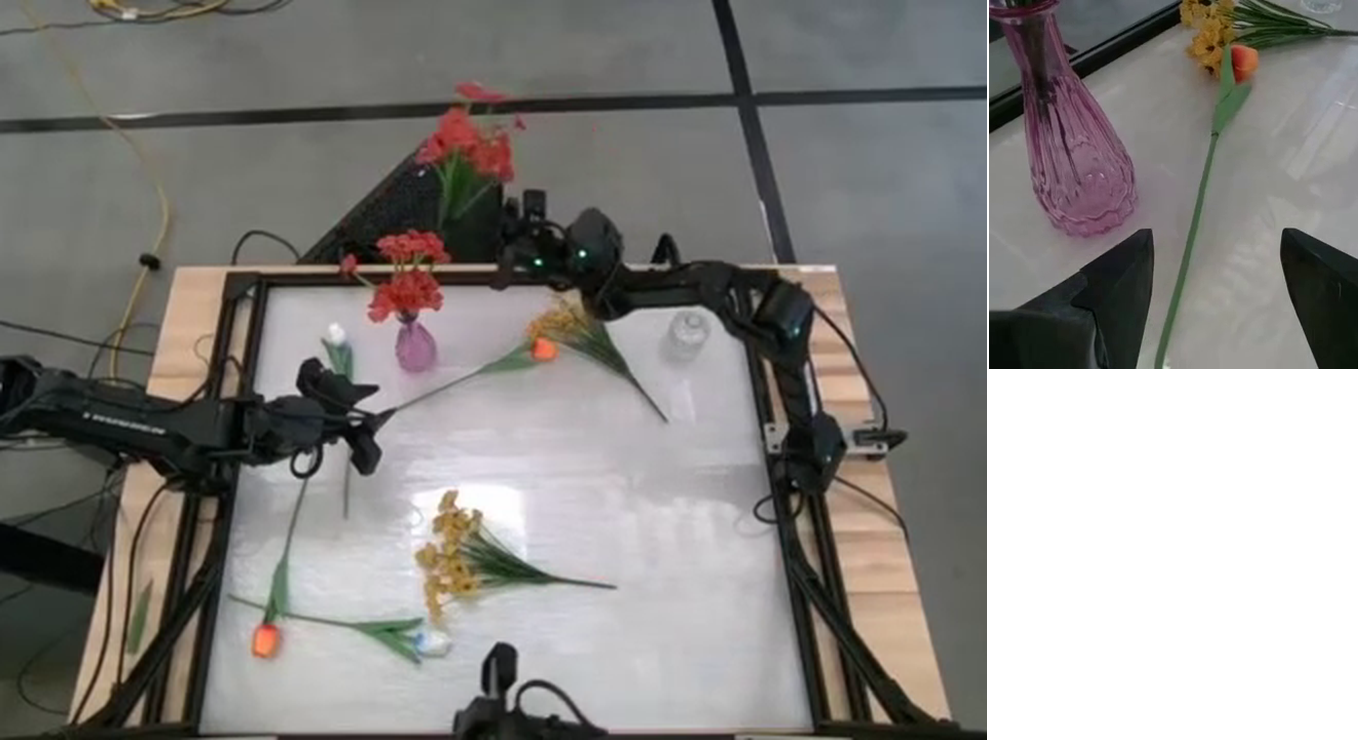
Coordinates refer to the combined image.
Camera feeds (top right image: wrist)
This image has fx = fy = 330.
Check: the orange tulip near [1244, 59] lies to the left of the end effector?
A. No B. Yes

A

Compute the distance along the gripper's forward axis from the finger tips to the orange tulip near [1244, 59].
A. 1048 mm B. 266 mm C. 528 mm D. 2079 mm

B

